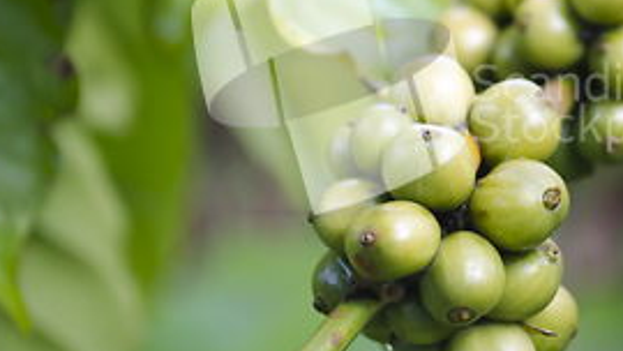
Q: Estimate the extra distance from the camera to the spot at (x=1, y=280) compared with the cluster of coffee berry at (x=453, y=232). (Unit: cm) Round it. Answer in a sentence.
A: Behind the cluster of coffee berry at (x=453, y=232), at a greater camera distance, sits the spot at (x=1, y=280), by 3 centimetres.
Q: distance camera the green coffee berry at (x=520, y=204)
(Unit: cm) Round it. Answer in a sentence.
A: Seen from the camera, the green coffee berry at (x=520, y=204) lies at a depth of 20 centimetres.
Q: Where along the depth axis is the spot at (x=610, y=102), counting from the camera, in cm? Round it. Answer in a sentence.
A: Seen from the camera, the spot at (x=610, y=102) lies at a depth of 24 centimetres.
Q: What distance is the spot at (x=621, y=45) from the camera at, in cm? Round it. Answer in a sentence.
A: The spot at (x=621, y=45) is at a depth of 24 centimetres.
